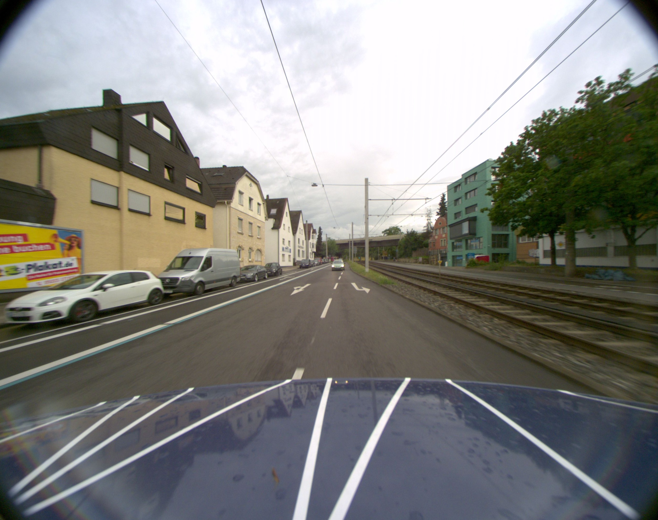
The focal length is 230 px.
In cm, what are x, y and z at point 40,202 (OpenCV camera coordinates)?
(-1233, -255, 984)

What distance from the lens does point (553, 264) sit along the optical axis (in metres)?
22.4

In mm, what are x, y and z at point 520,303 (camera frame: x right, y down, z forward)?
(6700, 1433, 8123)

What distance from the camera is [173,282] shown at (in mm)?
10858

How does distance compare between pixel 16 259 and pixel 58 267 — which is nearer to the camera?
pixel 16 259

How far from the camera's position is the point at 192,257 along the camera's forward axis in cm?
1234

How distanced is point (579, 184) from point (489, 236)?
79.8 feet

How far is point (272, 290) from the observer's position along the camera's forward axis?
43.9ft

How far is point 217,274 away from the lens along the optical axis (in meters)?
13.3

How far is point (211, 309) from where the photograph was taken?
858 cm

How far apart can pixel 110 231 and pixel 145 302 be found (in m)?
7.33

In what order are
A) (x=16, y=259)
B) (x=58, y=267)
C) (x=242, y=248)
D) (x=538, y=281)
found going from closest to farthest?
(x=16, y=259)
(x=58, y=267)
(x=538, y=281)
(x=242, y=248)

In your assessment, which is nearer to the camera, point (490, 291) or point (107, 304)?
point (107, 304)

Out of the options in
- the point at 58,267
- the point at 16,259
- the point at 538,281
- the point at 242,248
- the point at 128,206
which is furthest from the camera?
the point at 242,248

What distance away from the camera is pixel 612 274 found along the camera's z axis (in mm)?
15959

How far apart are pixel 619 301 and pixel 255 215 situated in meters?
31.8

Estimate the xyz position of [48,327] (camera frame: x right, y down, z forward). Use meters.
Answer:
(-8.15, 1.88, 6.68)

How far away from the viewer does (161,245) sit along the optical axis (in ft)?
52.6

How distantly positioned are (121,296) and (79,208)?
7427 millimetres

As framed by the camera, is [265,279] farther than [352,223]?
No

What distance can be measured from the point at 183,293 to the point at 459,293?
12.9 meters

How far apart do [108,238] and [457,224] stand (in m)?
51.1

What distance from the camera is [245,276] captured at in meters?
18.6
